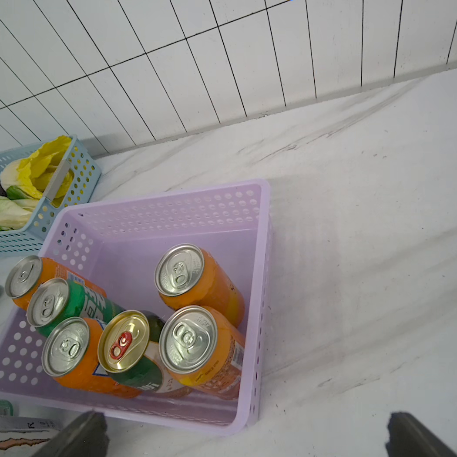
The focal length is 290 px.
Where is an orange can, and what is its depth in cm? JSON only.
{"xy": [201, 341], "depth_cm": 24.3}
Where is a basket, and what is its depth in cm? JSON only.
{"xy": [111, 240], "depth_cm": 50.4}
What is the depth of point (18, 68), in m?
0.531
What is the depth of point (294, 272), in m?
0.373
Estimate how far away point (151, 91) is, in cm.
54.7
